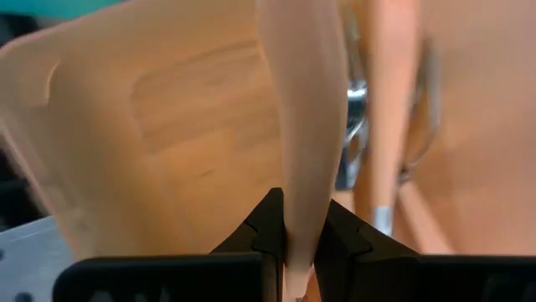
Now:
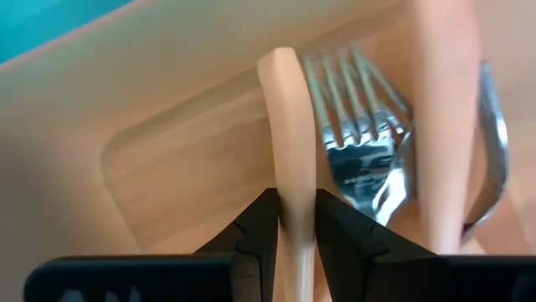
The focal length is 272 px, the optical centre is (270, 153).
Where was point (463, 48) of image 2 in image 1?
[404, 15]
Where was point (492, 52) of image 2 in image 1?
[431, 23]
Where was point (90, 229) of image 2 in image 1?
[99, 137]
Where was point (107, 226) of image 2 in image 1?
[113, 136]
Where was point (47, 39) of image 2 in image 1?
out of view
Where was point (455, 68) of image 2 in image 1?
[396, 30]
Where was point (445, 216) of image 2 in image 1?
[377, 148]
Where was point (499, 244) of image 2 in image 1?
[419, 177]
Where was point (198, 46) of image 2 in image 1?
out of view
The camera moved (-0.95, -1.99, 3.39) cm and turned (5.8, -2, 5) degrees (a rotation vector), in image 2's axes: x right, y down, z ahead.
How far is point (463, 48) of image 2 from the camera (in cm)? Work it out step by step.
In image 1: (404, 15)
Lens distortion: small
Without the rotation = (404, 15) rotated by (-5.8, 2, -5) degrees = (398, 35)
Shift in x = 398 - 463 = -65 px
Pixels from centre = 398 - 270 = 128 px
Depth = (focal length · move right - pixels from centre · move ahead) / shift = (272 · (-0.95) - 128 · 3.39) / (-65) = (-258.4 - 433.92) / (-65) = -692.32 / (-65) = 10.7 cm
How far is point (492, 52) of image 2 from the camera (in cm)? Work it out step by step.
In image 1: (431, 23)
Lens distortion: small
Without the rotation = (431, 23) rotated by (-5.8, 2, -5) degrees = (426, 40)
Shift in x = 426 - 492 = -66 px
Pixels from centre = 426 - 270 = 156 px
Depth = (focal length · move right - pixels from centre · move ahead) / shift = (272 · (-0.95) - 156 · 3.39) / (-66) = (-258.4 - 528.84) / (-66) = -787.24 / (-66) = 11.9 cm
